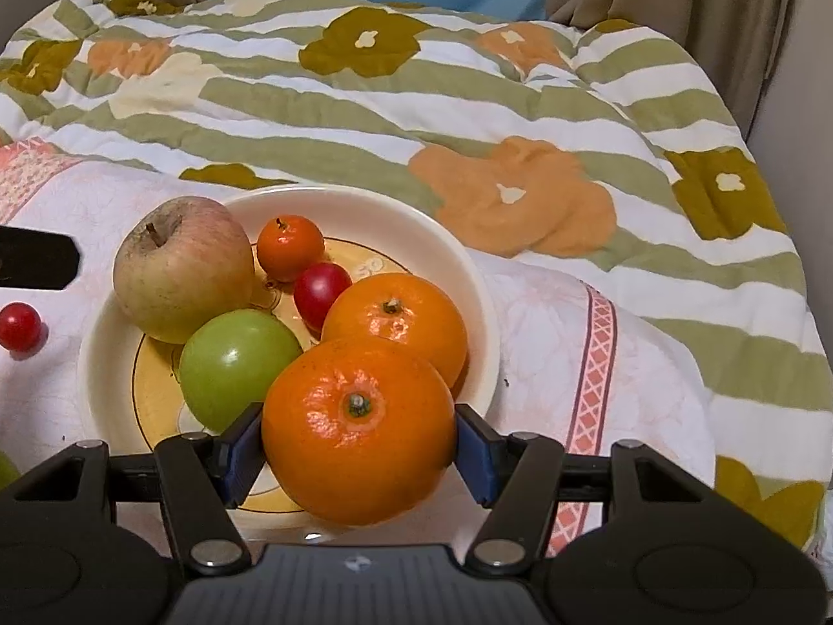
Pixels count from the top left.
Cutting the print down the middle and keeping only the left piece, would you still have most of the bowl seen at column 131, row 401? yes
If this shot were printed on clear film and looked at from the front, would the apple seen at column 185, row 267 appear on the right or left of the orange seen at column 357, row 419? left
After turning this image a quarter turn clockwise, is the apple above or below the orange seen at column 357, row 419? above
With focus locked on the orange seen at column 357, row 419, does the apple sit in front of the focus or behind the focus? behind the focus
